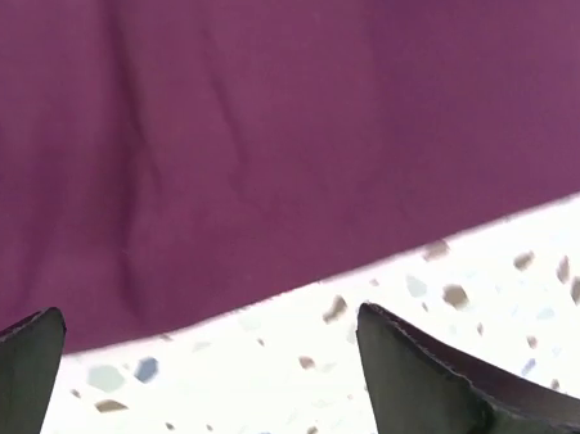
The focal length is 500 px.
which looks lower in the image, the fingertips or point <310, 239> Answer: The fingertips.
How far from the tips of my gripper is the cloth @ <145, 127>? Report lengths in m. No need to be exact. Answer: Roughly 0.12 metres.
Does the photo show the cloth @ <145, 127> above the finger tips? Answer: Yes.
